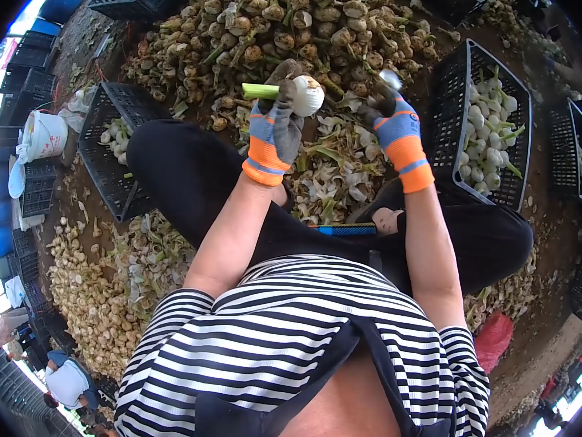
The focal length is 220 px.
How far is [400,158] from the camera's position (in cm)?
27.2

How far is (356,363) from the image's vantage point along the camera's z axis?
0.539 feet

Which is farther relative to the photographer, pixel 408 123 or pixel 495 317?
pixel 495 317

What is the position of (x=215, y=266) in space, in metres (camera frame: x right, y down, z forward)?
(-0.111, 0.070, 0.309)

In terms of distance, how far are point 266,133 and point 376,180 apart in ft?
1.482

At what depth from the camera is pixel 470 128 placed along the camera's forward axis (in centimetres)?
42.4

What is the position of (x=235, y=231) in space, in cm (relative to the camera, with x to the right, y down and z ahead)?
(-7.8, 1.8, 30.9)

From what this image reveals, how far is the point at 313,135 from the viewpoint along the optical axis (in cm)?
63.3

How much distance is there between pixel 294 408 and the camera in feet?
0.353

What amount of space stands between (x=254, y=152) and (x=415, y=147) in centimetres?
21.8

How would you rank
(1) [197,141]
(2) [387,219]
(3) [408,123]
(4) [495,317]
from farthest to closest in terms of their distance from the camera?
(4) [495,317] → (2) [387,219] → (1) [197,141] → (3) [408,123]

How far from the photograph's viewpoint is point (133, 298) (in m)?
0.706

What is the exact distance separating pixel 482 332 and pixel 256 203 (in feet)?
3.295

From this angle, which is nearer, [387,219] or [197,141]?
[197,141]

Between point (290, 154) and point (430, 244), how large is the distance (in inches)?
9.47

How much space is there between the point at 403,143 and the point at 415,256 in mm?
171

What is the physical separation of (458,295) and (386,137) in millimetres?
258

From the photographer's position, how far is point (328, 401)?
13.0 centimetres

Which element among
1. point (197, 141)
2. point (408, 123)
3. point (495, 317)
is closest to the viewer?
point (408, 123)

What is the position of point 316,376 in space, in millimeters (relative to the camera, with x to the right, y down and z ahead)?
(18, 111, 128)

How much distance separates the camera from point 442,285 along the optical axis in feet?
0.872

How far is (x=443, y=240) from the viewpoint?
0.270m
